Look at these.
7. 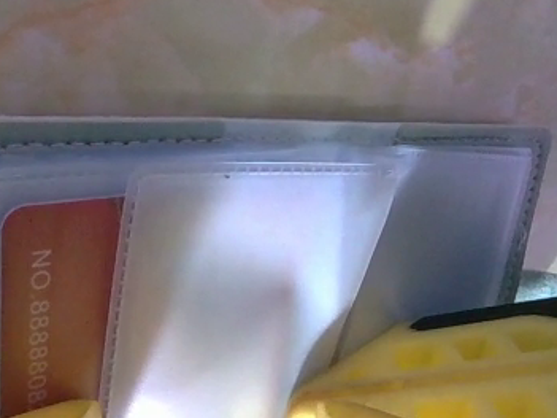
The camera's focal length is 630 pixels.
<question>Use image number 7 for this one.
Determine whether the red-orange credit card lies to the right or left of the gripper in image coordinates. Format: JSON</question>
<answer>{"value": "left"}</answer>
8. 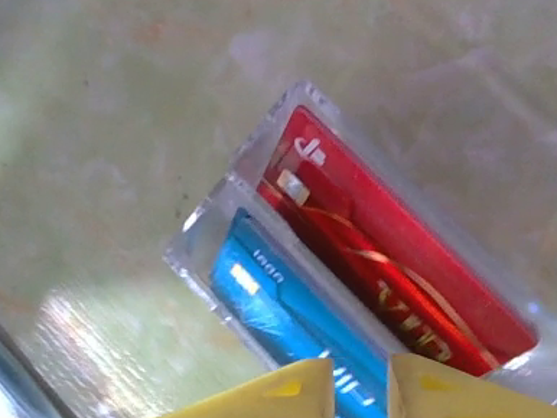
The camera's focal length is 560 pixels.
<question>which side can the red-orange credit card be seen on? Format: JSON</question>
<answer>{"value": "right"}</answer>
